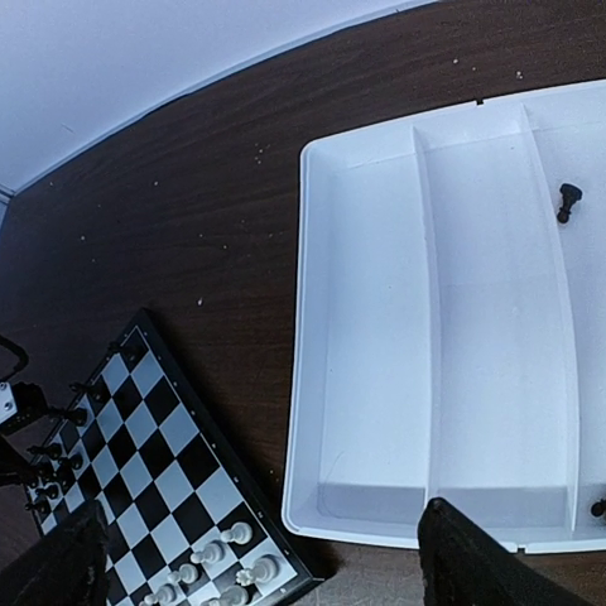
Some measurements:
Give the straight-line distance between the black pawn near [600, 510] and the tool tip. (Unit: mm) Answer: 203 mm
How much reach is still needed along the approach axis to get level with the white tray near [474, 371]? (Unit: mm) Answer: 133 mm
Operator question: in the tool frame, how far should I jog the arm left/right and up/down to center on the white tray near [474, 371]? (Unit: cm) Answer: right 12.7 cm, down 4.5 cm
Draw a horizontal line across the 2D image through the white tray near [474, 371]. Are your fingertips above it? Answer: no
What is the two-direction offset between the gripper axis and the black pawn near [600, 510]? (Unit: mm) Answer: right 182 mm, down 81 mm
